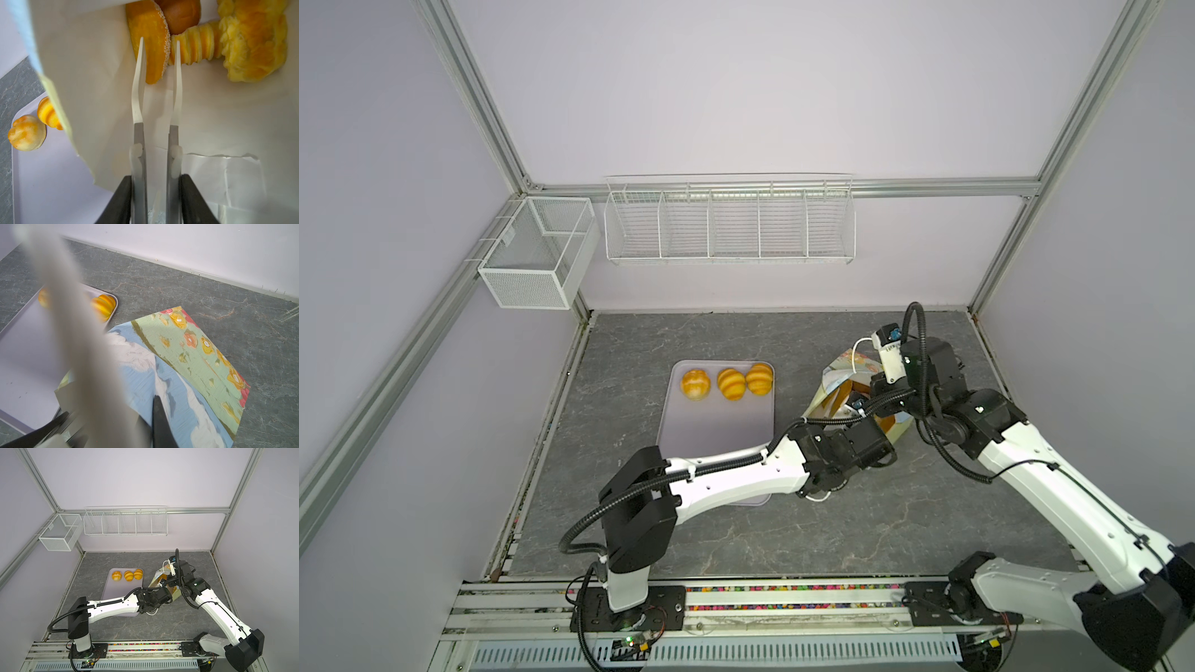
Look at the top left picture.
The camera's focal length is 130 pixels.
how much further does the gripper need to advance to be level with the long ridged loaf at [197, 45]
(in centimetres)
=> 15.6 centimetres
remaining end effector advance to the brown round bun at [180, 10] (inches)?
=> 6.8 inches
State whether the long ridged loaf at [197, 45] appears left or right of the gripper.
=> Right
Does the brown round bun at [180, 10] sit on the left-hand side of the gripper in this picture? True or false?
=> False
